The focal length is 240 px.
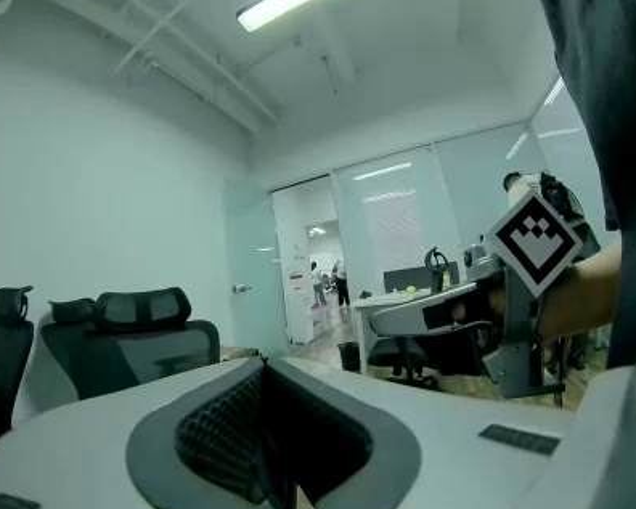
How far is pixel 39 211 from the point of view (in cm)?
88.3

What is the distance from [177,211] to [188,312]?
1.660 metres

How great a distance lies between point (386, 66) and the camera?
3.018 meters

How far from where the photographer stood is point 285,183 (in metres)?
3.439

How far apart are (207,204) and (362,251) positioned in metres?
1.945

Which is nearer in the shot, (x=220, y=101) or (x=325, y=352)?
(x=220, y=101)

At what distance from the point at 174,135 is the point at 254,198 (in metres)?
1.389

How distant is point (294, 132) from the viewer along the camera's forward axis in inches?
135.39

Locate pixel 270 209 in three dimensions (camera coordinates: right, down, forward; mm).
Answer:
(-687, -668, 3492)

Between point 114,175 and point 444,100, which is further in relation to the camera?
point 444,100

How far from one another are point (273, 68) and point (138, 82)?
5.825 ft

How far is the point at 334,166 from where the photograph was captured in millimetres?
3228

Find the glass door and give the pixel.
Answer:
[246,265]

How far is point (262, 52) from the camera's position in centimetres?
240.6

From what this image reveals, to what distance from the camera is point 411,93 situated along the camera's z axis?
9.558ft

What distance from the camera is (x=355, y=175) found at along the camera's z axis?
315.9 centimetres

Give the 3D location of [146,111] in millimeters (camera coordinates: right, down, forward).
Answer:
(-1641, -1446, 1789)

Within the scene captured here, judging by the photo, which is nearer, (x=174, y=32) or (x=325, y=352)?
(x=174, y=32)
